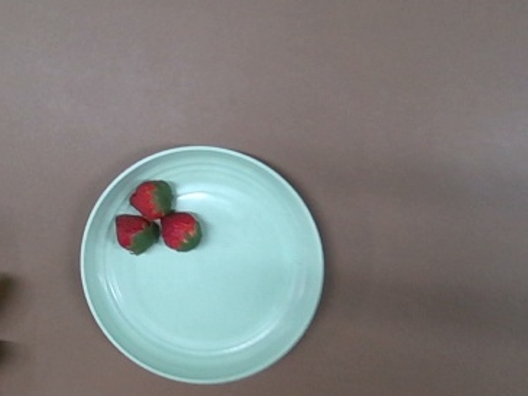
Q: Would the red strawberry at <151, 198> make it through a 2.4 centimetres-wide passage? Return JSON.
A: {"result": false}
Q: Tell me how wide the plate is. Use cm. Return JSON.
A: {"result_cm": 20}
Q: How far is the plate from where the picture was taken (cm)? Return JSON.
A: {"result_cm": 49}
